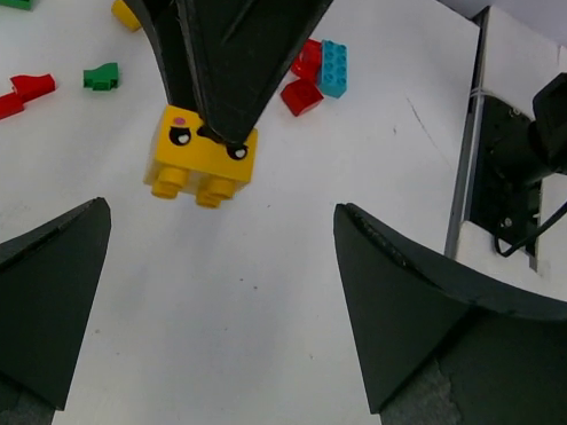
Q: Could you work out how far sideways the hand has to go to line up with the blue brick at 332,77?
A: right 107mm
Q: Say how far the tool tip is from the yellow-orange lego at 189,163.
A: roughly 22mm
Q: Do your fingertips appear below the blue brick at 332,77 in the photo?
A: yes
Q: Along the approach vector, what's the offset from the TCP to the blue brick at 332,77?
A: roughly 305mm
